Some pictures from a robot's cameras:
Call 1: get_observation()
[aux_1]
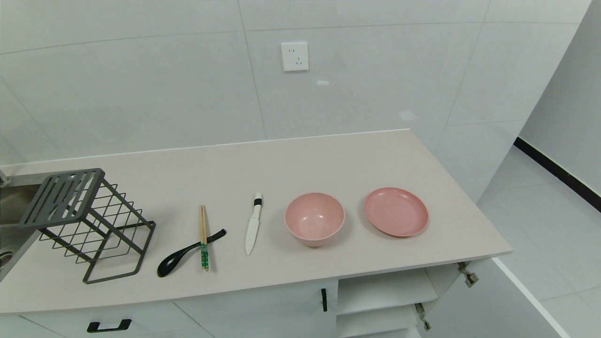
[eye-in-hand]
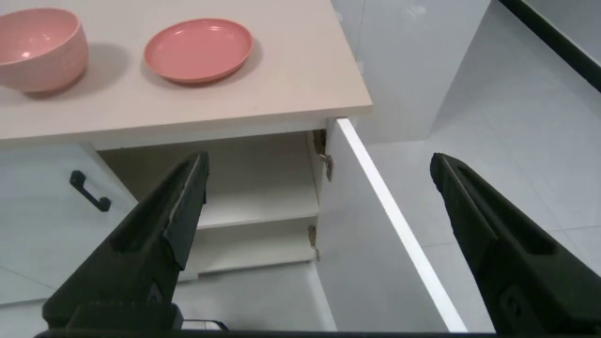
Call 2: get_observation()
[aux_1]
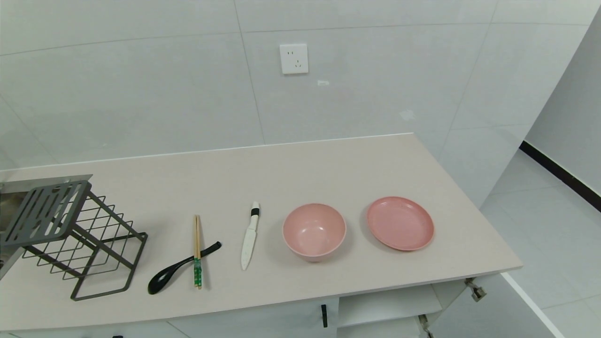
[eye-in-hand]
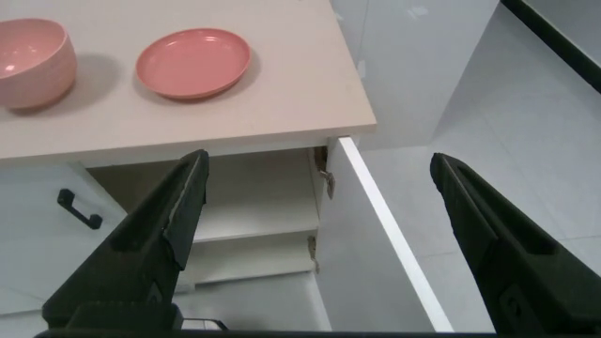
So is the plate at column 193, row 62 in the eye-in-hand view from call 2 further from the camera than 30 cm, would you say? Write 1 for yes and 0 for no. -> 1
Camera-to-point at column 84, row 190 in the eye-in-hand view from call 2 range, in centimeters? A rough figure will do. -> Its depth is about 46 cm.
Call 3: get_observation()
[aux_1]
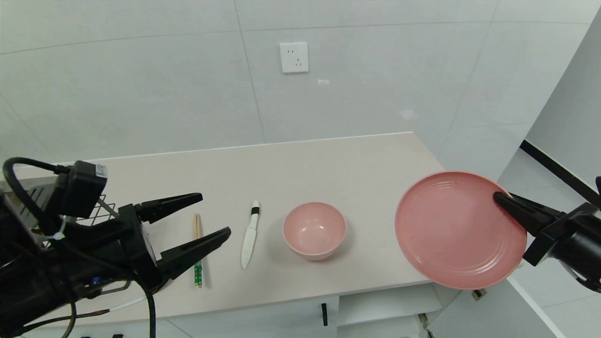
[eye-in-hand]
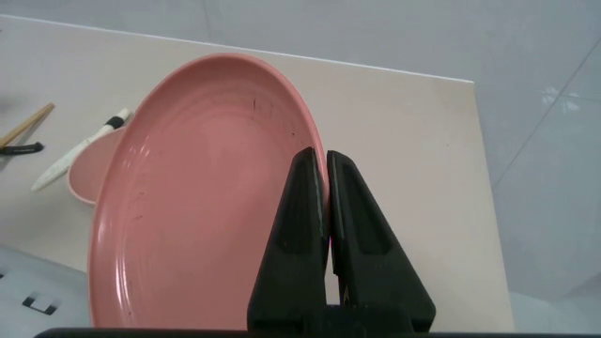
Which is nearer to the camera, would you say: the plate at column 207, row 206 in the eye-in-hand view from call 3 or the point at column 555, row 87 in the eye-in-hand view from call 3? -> The plate at column 207, row 206 in the eye-in-hand view from call 3 is in front.
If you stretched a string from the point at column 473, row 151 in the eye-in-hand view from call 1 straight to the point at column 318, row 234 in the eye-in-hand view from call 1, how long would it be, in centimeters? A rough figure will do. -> It comes to 98 cm.
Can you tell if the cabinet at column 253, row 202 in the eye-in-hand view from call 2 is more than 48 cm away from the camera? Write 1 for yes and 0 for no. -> 1
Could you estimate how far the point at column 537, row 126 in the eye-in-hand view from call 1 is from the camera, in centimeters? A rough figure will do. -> It's 149 cm away.
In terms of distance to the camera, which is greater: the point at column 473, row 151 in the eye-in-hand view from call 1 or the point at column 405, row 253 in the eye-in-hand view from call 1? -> The point at column 473, row 151 in the eye-in-hand view from call 1, it's more distant.
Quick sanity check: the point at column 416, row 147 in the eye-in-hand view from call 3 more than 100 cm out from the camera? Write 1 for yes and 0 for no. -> 0
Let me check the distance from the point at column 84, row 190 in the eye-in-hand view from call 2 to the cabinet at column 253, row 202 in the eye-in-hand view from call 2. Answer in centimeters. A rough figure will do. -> That's roughly 37 cm.
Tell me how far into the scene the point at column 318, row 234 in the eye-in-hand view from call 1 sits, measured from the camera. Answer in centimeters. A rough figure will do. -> It's 83 cm away.
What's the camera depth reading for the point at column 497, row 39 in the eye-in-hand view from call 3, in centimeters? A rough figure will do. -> Depth: 56 cm.
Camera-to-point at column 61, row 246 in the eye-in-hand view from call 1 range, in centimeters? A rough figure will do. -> Roughly 69 cm from the viewpoint.
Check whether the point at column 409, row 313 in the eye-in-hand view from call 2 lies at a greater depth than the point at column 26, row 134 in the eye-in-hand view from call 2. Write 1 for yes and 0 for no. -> 0
